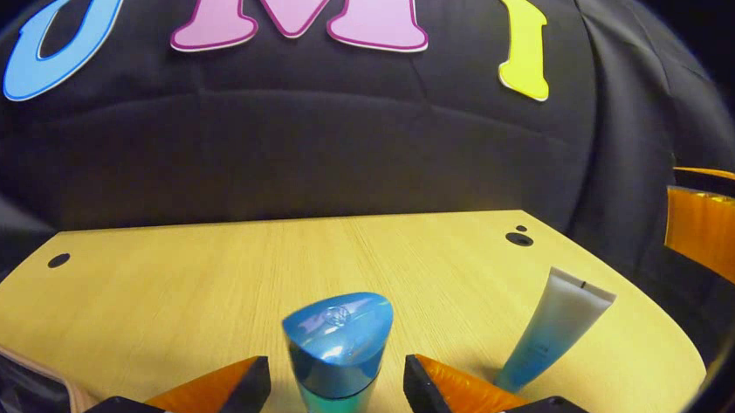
Input: I'd like to know the distance between point (284, 187) and point (236, 333).
a. 0.391 metres
b. 0.262 metres
Output: b.
Input: If I'm looking through this camera, how far away is point (458, 362)?
a. 0.206 metres
b. 0.432 metres
Output: a.
Input: Check whether point (278, 354) lies at a greater depth than point (463, 271).
a. Yes
b. No
Output: b.
Input: Need depth of point (284, 187) from the camera.
a. 0.420 metres
b. 0.224 metres
Output: a.
Input: What distance is point (312, 105) from the camera at?
a. 0.170 metres
b. 0.361 metres
c. 0.080 metres
Output: b.
Input: camera to point (236, 333) distance pls
a. 0.332 metres
b. 0.219 metres
c. 0.501 metres
d. 0.145 metres
Output: b.
Input: how far away is point (446, 242) from the camera in this shot
a. 0.429 metres
b. 0.863 metres
c. 1.223 metres
d. 0.608 metres
Output: a.
